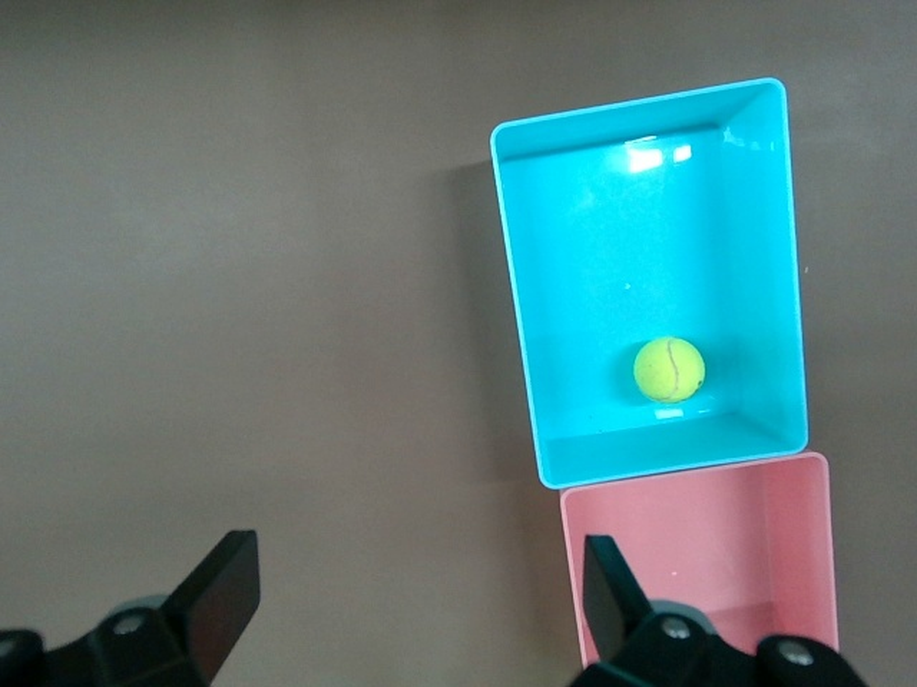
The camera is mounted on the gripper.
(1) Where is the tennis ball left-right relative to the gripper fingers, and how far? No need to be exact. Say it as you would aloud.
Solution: Right by twenty-one centimetres.
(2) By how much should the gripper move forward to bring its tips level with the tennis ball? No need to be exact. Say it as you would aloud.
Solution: Thirty-five centimetres.
